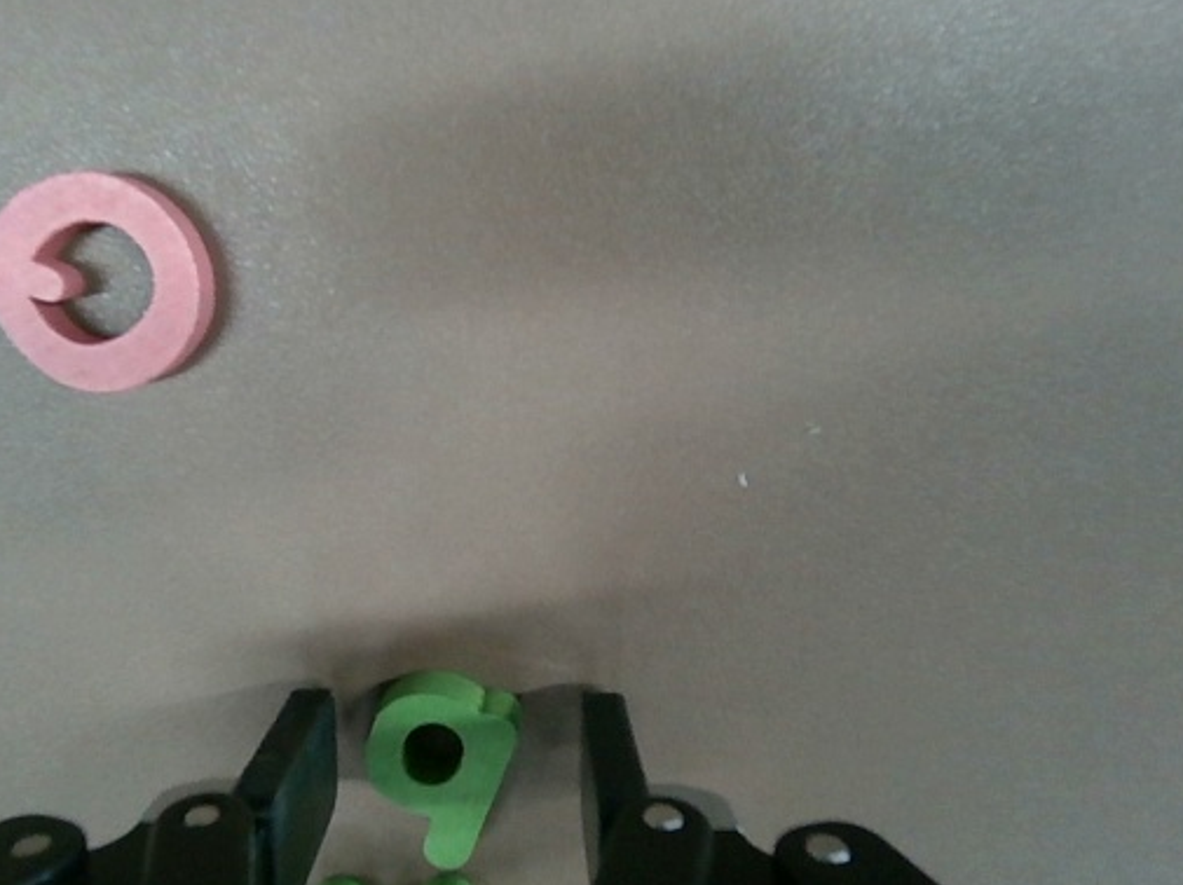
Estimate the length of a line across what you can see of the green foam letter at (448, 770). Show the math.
True size ≈ 2.4 cm
Opposite edges: (369, 741), (498, 789)
Size in pixels = √((498 - 369)² + (789 - 741)²) = 138 px
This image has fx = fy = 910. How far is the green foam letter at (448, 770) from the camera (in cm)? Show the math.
Depth = focal length · true size / size in pixels = 910 · 2.4 / 138 = 15.8 cm
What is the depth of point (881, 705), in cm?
16.0
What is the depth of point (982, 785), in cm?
16.4
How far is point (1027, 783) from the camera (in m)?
0.164
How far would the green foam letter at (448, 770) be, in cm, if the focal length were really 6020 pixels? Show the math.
Depth = focal length · true size / size in pixels = 6020 · 2.4 / 138 = 104.7 cm
